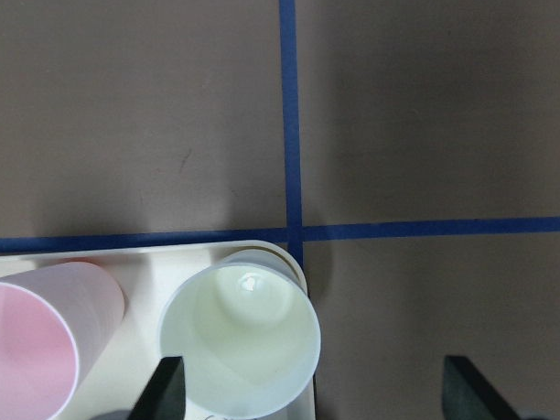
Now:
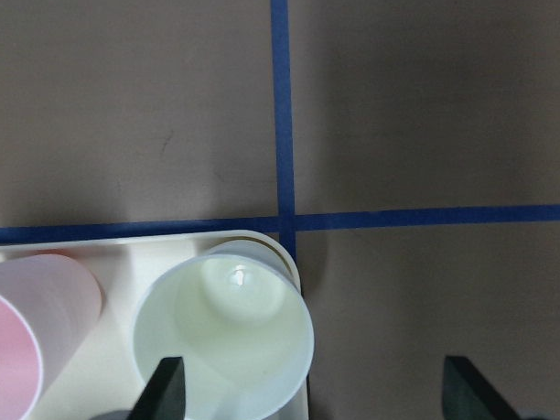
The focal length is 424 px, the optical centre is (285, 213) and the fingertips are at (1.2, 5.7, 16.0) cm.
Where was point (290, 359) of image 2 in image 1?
[298, 359]
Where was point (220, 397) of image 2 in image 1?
[235, 392]
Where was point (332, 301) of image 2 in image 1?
[337, 306]
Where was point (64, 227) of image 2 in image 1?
[90, 237]
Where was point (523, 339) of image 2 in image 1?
[518, 343]
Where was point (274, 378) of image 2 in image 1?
[284, 376]
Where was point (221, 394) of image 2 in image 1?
[237, 390]
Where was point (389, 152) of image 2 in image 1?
[389, 169]
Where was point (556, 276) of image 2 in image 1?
[548, 284]
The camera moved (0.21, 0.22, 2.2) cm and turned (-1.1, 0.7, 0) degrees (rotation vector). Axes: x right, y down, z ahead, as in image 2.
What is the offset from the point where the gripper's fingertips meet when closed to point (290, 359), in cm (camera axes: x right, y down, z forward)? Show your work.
Same point in image 1: (298, 359)
Lens distortion: small
Corrected for the turn = (298, 359) rotated by (1.1, -0.7, 0) degrees = (293, 350)
Parallax in y = 350 - 359 = -9 px, too small to triangulate
Depth: about 21.0 cm
Right of the camera = (x - centre x) * depth / focal length = (290 - 285) * 21.0 / 424 = 0.2 cm
Down from the camera = (y - centre y) * depth / focal length = (359 - 213) * 21.0 / 424 = 7.2 cm
From the fingertips = (right, down, depth) - fingertips = (0.2, 7.2, 21.0) - (1.2, 5.7, 16.0) = (-1.0, 1.5, 5.0) cm
Is that point where the fingertips would close? no
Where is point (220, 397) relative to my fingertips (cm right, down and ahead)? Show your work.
Same point in image 1: (235, 392)
Lens distortion: small
Corrected for the turn = (235, 392) rotated by (1.1, -0.7, 0) degrees = (230, 383)
Parallax in y = 383 - 397 = -14 px
Pixels from centre = 383 - 213 = 170 px
Depth = (focal length * move down - pixels from centre * move ahead) / parallax = (424 * 0.22 - 170 * 2.2) / (-14) = (93.28 - 374) / (-14) = -280.72 / (-14) = 20.1 cm
Right of the camera = (x - centre x) * depth / focal length = (220 - 285) * 20.1 / 424 = -3.1 cm
Down from the camera = (y - centre y) * depth / focal length = (397 - 213) * 20.1 / 424 = 8.7 cm
From the fingertips = (right, down, depth) - fingertips = (-3.1, 8.7, 20.1) - (1.2, 5.7, 16.0) = (-4.3, 3.0, 4.1) cm
Is that point where the fingertips would close? no
